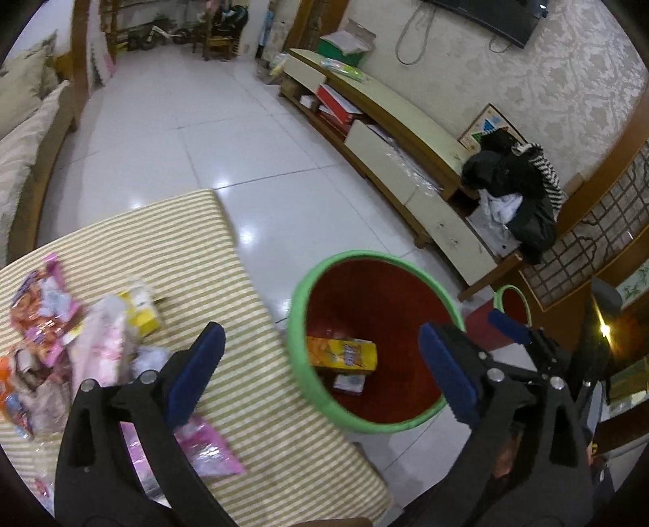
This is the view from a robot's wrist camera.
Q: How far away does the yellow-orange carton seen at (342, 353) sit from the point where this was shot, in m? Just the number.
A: 0.436
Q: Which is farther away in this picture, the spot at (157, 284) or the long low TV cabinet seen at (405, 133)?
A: long low TV cabinet seen at (405, 133)
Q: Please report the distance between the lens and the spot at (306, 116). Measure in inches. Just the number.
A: 60.9
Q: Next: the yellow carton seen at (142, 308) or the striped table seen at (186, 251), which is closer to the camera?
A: yellow carton
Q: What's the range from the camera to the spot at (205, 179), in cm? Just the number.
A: 96.2
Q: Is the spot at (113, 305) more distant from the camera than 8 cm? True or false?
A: true
